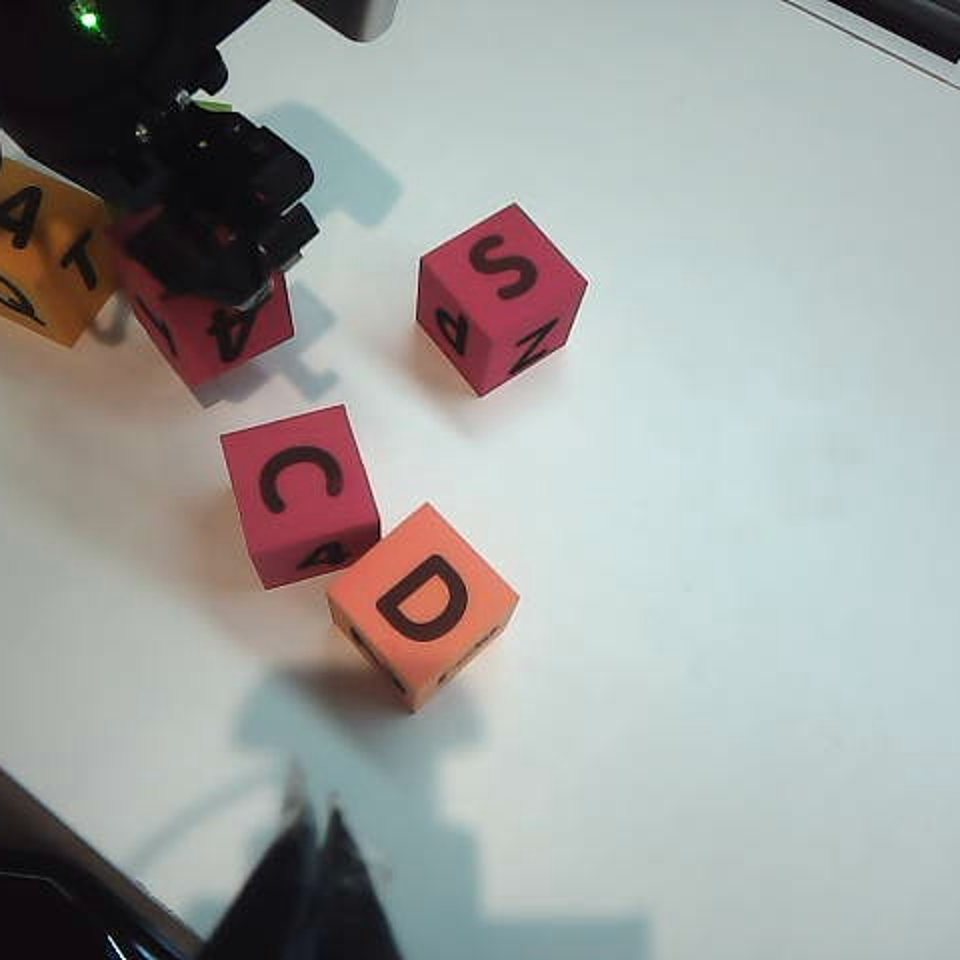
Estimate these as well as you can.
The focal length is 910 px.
How far do I need to slide sideways to line up with the orange block near (421, 601) in cm?
right by 1.1 cm

How far do I need to slide sideways to line up with the pink-red block near (501, 295) in cm?
right by 4.3 cm

How far is it, along the gripper's heading, from the fingertips to the pink-red block near (501, 295) in cm?
29.7 cm

